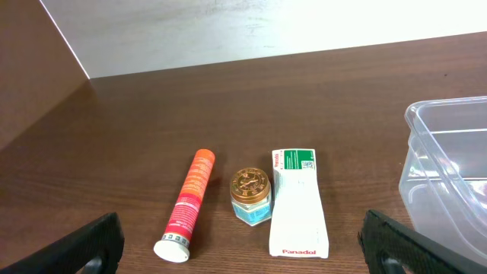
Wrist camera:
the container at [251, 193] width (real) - 4.0 cm.
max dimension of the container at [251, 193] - 6.1 cm.
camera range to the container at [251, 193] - 23.6 cm.
